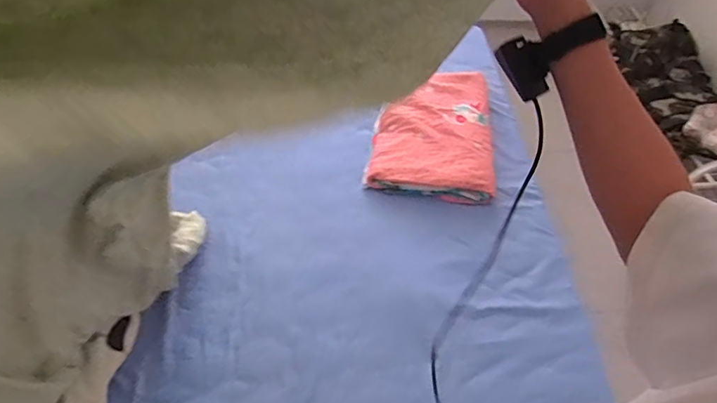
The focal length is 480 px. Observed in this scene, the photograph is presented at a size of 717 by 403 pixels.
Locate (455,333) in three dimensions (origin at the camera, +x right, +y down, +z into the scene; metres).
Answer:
(0.233, 0.313, 1.135)

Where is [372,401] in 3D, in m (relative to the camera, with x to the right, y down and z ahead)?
(0.035, 0.432, 1.056)

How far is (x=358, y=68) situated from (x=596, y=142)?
0.899 ft

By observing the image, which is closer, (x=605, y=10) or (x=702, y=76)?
(x=702, y=76)

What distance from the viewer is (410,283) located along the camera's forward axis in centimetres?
122.3

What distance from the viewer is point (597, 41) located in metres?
0.439

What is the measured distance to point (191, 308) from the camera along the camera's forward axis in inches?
47.75

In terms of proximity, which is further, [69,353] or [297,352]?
[297,352]

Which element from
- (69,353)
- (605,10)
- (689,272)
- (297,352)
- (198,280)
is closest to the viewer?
(689,272)

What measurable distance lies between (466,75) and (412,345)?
2.988 feet

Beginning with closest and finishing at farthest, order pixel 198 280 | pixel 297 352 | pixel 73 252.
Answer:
pixel 73 252
pixel 297 352
pixel 198 280

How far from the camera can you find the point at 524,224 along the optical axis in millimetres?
1314

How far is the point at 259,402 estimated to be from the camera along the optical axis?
3.464ft

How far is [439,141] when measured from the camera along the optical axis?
55.96 inches

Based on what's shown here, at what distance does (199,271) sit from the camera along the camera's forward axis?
128.1 cm

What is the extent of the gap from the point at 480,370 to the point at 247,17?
93.0 cm

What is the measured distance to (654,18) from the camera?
6.493 ft

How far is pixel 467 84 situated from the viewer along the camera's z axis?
155.0 centimetres

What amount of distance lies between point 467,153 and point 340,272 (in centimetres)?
50.0

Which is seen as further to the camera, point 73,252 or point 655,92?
point 655,92

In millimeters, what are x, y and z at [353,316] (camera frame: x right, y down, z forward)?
(-8, 276, 1176)

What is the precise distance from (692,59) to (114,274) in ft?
7.331

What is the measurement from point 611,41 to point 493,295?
142.4 cm
